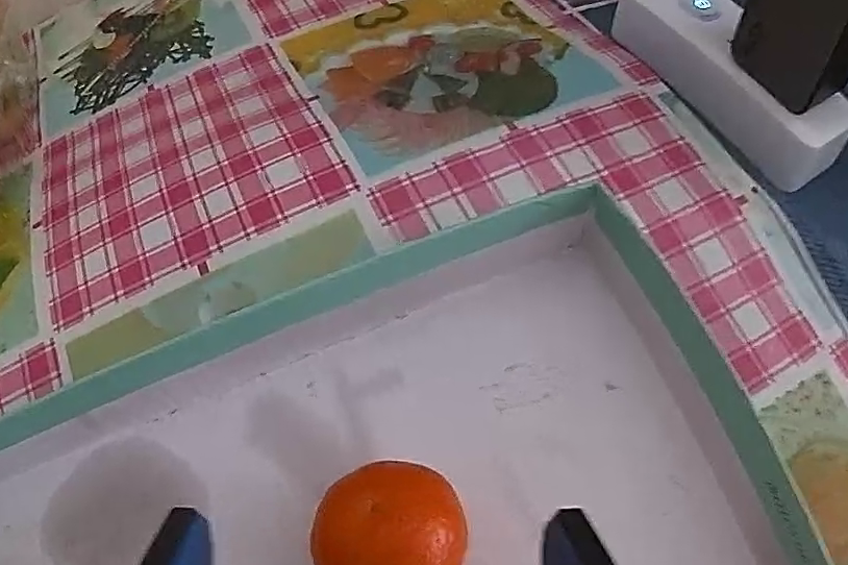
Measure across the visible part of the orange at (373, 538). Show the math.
Physical size ≈ 3.9 cm
Edge pixels: (309, 538), (469, 538)
Size in pixels = 469 − 309 = 160 px
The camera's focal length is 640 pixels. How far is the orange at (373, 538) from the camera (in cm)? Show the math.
Distance from the camera = focal length × physical size / size in pixels = 640 × 3.9 / 160 = 15.6 cm
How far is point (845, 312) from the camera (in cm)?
18.6
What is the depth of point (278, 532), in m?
0.179
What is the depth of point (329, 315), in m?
0.191
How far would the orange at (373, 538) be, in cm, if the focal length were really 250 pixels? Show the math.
Distance from the camera = focal length × physical size / size in pixels = 250 × 3.9 / 160 = 6.1 cm
